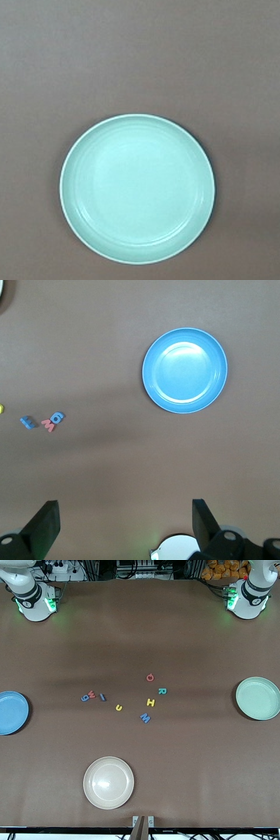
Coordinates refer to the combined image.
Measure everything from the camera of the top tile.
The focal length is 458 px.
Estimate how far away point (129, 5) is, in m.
0.56
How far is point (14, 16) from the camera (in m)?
0.56
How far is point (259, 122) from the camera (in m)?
0.59
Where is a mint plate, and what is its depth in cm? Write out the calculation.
Location: (135, 188)
Edges: (59, 189), (215, 189)
Size in pixels = 215 - 59 = 156 px
Physical size ≈ 20.1 cm
Depth = focal length · physical size / size in pixels = 458 · 20.1 / 156 = 59.0 cm
